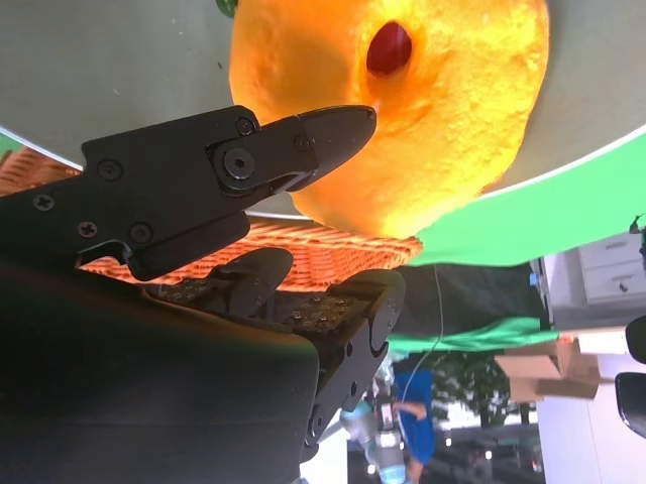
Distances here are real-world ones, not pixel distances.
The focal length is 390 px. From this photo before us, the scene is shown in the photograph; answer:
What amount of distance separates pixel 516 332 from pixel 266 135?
3.929 ft

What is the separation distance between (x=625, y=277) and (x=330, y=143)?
7.631 feet

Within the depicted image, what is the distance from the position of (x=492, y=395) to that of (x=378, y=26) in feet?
17.093

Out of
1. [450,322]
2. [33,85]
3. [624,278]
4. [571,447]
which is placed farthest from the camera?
[571,447]

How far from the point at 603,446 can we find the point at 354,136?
2963mm

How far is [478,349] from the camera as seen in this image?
3.824 ft

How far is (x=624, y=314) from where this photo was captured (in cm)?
189.0

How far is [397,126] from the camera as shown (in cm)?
14.4

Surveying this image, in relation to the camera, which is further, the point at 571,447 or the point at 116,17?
the point at 571,447

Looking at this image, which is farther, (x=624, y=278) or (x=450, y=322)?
(x=624, y=278)

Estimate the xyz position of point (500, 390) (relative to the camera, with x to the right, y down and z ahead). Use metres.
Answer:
(2.001, 1.746, 4.527)

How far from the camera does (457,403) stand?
15.788 feet

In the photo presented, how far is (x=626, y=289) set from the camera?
6.207 feet

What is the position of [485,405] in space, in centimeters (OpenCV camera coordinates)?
(187.4, 197.4, 465.0)

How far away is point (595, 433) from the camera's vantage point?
7.595 feet

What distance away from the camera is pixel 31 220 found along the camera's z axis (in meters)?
0.060

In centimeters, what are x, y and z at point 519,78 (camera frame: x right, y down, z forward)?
(6.8, -5.8, 13.8)

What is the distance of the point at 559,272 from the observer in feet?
7.060

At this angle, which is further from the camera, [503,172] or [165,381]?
[503,172]

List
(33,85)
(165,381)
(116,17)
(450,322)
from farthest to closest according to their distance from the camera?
1. (450,322)
2. (116,17)
3. (33,85)
4. (165,381)

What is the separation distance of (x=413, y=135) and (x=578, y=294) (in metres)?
2.351

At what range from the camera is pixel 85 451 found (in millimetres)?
48
